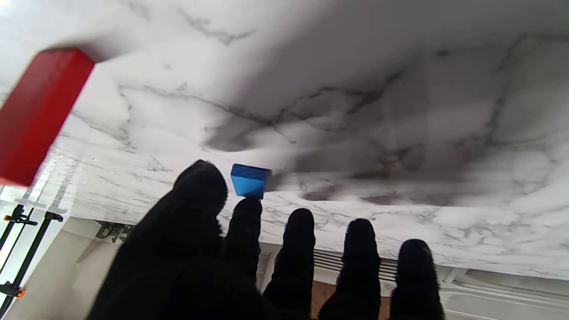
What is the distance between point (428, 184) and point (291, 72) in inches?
3.76

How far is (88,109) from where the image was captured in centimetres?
10.8

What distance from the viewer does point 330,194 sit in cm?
16.1

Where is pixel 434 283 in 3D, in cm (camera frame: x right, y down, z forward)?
(7.6, 5.6, 11.9)

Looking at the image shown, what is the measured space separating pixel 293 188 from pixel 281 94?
91 millimetres

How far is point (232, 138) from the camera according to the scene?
4.38 inches

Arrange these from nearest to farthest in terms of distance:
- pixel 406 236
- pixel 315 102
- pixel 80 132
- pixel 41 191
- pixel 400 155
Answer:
pixel 315 102, pixel 400 155, pixel 80 132, pixel 406 236, pixel 41 191

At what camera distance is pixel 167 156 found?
146 mm

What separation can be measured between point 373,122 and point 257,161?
0.216 feet

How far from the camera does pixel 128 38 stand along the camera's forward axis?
0.218ft

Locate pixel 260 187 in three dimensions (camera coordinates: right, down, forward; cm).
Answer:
(-1.2, 1.1, 14.9)

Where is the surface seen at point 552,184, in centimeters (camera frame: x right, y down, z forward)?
(11.6, 0.6, 10.1)

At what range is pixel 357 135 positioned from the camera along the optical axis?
91mm

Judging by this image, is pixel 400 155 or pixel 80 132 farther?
pixel 80 132

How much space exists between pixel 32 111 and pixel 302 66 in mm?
76

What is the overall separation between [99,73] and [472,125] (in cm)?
12.4

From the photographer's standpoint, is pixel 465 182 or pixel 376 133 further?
pixel 465 182

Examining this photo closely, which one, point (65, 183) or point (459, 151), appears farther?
point (65, 183)

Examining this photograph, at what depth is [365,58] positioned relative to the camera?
2.35 inches

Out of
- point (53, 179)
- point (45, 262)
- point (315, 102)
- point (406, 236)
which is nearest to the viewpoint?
point (315, 102)

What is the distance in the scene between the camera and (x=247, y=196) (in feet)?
0.532

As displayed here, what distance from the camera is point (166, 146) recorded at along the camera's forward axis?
0.132 m

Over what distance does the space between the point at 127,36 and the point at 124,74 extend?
0.060 feet
